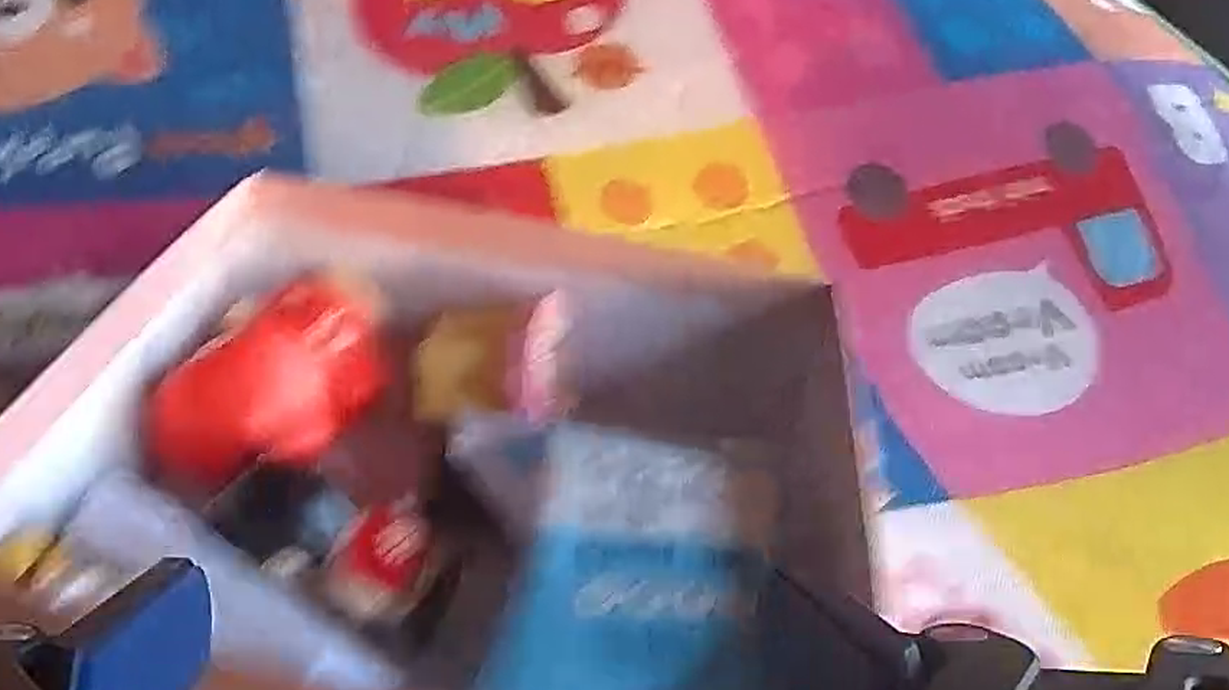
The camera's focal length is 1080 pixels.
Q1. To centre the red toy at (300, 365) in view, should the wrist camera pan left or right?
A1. left

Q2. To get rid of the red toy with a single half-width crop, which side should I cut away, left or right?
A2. left

